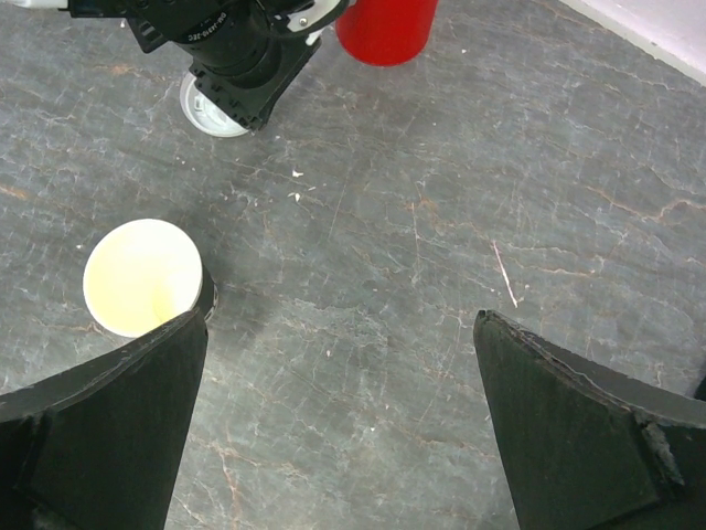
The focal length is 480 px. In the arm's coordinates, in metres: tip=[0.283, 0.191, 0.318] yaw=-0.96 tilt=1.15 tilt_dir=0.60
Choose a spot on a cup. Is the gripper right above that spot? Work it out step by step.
Cup: at (146, 276)
Spot straight below the gripper: (337, 368)
Gap right in the picture ~ -0.142 m
Gap up in the picture ~ 0.062 m
Picture right, in the arm's axes = (cos(yaw), sin(yaw)) = (cos(-0.96), sin(-0.96)) = (0.574, -0.819)
Picture up, in the arm's axes = (-sin(yaw), cos(yaw)) = (0.819, 0.574)
Move = gap right * picture right + gap up * picture up = -0.142 * (0.574, -0.819) + 0.062 * (0.819, 0.574) = (-0.031, 0.152) m
New position = tip + move = (0.283, 0.191) + (-0.031, 0.152) = (0.252, 0.343) m
Distance to move = sqrt((-0.031)**2 + 0.152**2) = 0.155 m
Lined up (within 0.02 m)? 0.155 >= 0.02, so no
